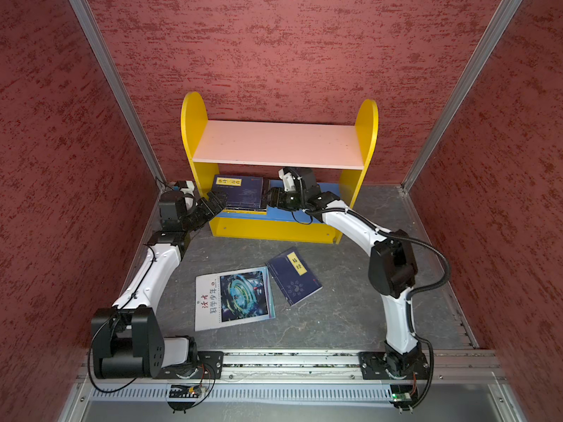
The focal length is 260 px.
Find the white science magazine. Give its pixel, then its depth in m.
(229, 298), 0.880 m
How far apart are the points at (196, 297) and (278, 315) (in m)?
0.288
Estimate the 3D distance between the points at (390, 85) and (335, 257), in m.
0.664
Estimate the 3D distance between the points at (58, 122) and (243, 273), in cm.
70.1
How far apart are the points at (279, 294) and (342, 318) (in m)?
0.222
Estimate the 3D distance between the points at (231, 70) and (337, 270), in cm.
80.5
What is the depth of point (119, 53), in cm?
84.0
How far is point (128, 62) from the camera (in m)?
0.859
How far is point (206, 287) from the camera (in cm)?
90.2
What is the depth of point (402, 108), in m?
0.985
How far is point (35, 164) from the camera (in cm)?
60.3
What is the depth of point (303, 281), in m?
0.916
